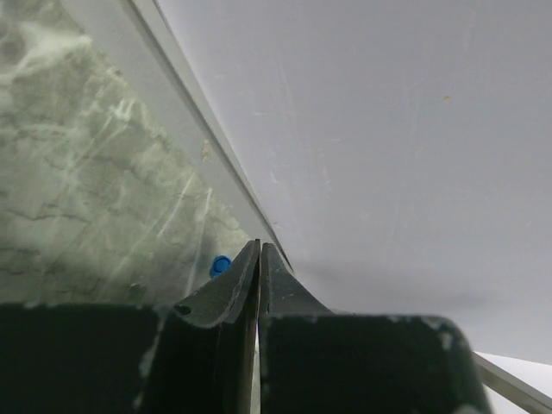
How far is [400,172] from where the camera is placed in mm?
213

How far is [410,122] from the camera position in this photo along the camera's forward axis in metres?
0.173

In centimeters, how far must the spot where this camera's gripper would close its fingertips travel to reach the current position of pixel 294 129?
8.2

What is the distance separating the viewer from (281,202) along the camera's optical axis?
285 mm

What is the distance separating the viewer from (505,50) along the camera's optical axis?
127mm

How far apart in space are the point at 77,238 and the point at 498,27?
0.510 ft

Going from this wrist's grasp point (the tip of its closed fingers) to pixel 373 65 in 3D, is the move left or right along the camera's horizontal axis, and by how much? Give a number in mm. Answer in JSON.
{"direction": "right", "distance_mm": 49}

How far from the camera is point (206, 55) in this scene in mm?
161

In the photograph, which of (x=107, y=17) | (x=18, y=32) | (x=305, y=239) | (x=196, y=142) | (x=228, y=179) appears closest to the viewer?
(x=18, y=32)

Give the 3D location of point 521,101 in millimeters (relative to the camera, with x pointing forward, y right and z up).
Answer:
(146, 108, 47)

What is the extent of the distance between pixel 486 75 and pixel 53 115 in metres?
0.157

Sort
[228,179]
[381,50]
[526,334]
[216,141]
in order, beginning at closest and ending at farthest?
[381,50], [216,141], [228,179], [526,334]

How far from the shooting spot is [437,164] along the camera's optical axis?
7.81 inches

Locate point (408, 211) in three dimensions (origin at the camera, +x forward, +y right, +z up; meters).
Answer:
(0.257, 0.102, -0.002)

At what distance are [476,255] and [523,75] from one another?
0.677 feet

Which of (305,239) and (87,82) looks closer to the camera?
(87,82)

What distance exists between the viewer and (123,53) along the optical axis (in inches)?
4.39

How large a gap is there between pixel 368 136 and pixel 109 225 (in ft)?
0.469

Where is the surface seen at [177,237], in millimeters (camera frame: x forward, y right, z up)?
(139, -40, -12)

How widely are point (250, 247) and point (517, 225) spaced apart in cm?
21.2

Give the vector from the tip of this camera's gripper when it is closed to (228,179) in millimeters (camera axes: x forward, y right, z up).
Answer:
(80, -25, 38)

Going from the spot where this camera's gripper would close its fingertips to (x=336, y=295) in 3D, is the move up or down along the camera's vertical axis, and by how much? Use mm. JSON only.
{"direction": "down", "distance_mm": 114}

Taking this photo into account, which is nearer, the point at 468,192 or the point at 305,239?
the point at 468,192

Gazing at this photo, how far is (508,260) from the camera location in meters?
0.296

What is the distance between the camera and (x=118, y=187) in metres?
0.105

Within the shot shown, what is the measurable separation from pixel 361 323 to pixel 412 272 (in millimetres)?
376

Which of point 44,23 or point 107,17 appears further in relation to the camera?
point 107,17
